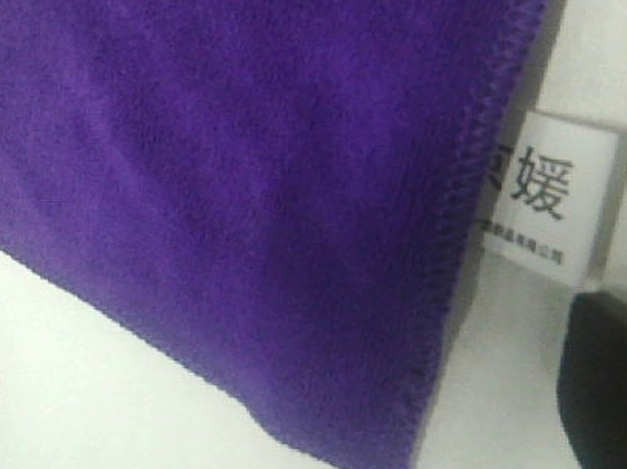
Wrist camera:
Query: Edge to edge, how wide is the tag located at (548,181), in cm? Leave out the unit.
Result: 1.6
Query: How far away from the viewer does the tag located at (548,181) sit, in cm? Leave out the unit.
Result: 10.8
